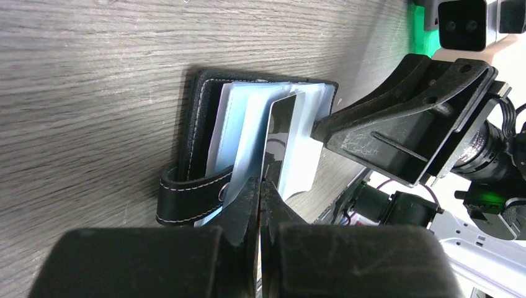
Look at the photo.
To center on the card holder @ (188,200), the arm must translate left.
